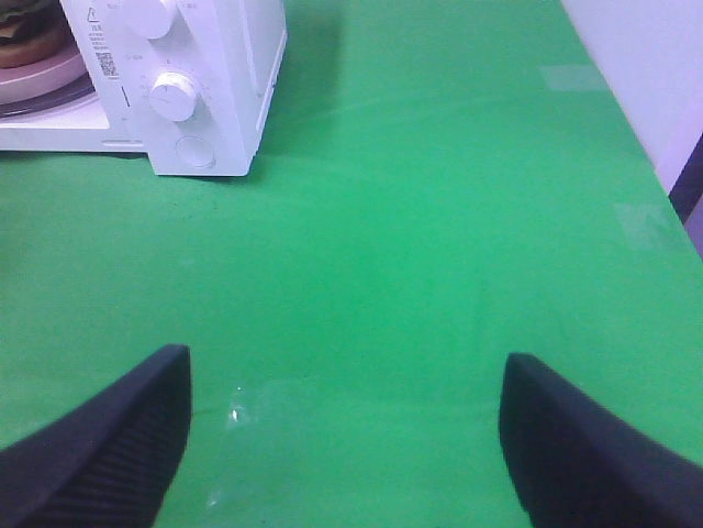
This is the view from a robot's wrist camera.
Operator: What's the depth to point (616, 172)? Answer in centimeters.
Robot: Around 55.3 cm.
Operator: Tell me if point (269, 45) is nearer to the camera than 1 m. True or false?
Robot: true
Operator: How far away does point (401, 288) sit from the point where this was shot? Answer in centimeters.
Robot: It's about 45.7 cm away.
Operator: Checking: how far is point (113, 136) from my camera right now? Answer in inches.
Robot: Depth: 20.3 in.
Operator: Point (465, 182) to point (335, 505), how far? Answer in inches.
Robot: Around 12.7 in.
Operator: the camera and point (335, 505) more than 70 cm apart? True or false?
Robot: false
